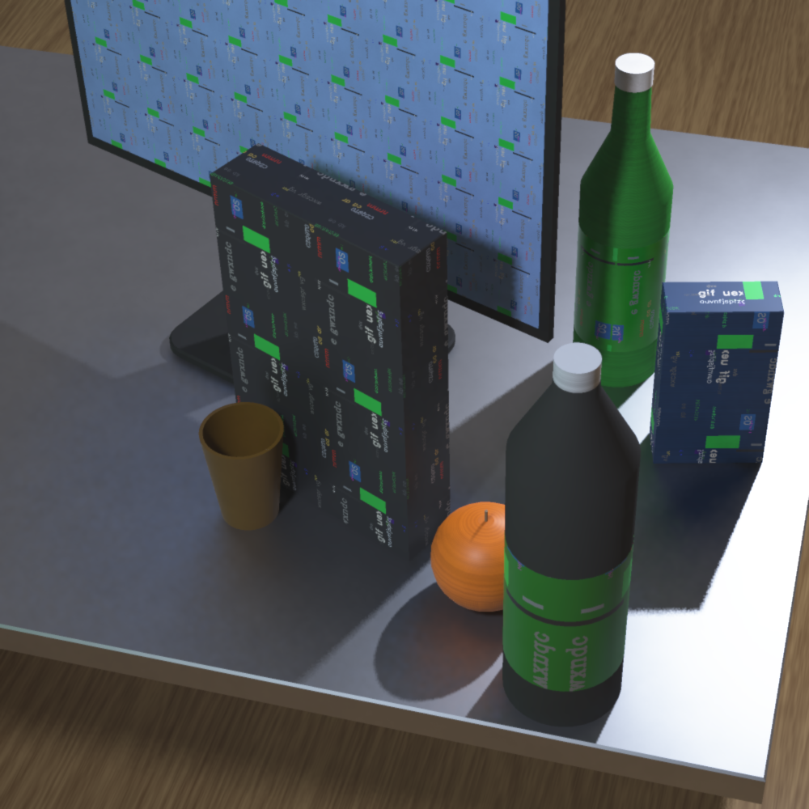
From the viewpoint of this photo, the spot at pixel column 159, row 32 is 1.53 meters away.
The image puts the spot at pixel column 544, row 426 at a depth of 1.16 meters.
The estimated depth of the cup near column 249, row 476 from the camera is 1.42 meters.
